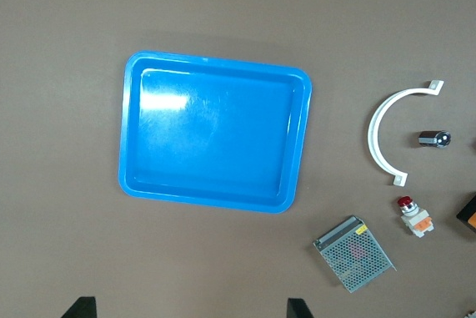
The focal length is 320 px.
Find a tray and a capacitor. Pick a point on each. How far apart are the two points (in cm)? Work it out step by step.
Tray: at (213, 129), depth ≈ 61.6 cm
Capacitor: at (439, 139), depth ≈ 56.4 cm
Offset across the image ≈ 39.9 cm
Depth offset = 61.6 - 56.4 = 5.2 cm
Straight-line distance = √(offset across the image² + depth offset²) = √(39.9² + 5.2²) = 40.2 cm
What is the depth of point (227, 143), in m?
0.62
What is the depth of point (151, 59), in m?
0.57
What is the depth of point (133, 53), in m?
0.59
